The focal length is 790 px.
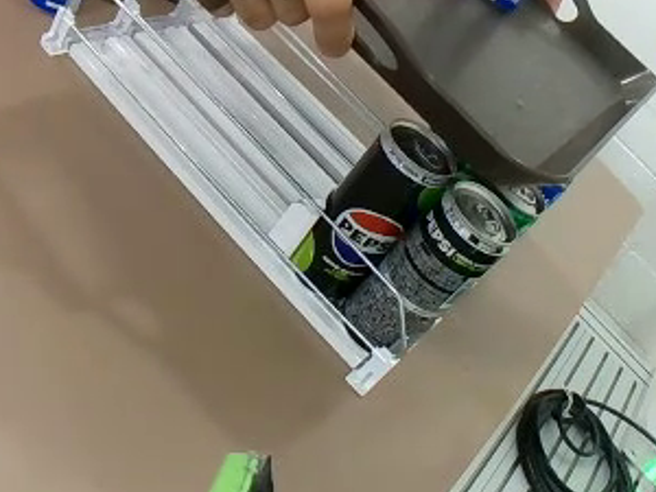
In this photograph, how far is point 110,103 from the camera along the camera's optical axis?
602 millimetres

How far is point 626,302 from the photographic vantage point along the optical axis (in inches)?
82.35

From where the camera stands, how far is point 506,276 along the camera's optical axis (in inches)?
29.62

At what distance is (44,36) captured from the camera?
1.967ft

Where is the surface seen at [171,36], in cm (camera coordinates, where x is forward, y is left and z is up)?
(70.1, 14.5, 19.1)

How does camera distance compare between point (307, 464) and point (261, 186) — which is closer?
point (307, 464)

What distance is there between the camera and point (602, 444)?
2.923 feet

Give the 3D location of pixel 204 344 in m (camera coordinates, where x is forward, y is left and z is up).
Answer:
(0.504, 0.080, -0.063)

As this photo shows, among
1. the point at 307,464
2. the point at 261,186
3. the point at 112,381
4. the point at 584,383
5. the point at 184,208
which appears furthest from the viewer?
the point at 584,383

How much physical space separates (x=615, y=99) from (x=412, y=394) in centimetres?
30.1

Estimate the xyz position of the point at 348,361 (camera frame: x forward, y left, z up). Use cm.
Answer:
(56.0, -1.4, -8.3)

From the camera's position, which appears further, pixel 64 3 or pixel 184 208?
pixel 64 3

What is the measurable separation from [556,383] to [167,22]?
2.002ft

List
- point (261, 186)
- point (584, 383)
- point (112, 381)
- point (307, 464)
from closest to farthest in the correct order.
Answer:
point (112, 381), point (307, 464), point (261, 186), point (584, 383)

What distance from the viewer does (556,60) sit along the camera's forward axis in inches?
23.81

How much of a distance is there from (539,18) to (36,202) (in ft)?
1.431

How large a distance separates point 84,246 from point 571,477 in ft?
1.971

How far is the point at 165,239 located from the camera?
0.543 metres

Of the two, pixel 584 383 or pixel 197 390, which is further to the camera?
pixel 584 383

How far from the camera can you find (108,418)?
0.431 metres

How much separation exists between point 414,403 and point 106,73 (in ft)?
1.162

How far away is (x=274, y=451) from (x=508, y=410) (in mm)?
231

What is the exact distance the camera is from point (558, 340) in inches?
28.77
